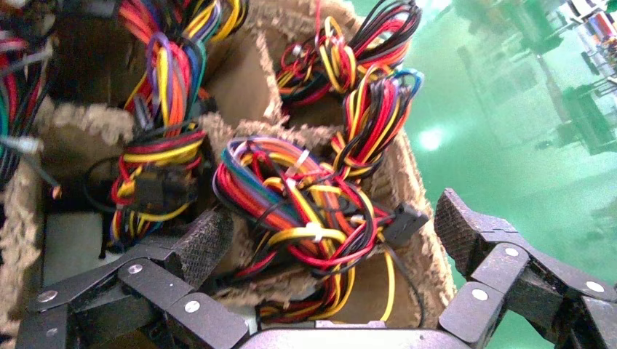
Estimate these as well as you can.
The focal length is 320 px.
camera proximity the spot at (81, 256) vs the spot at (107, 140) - the spot at (107, 140)
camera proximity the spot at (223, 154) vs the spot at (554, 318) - the spot at (554, 318)
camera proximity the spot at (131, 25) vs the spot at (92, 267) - the spot at (131, 25)
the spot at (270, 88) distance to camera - 0.196 m
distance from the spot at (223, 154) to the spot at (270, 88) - 0.086 m
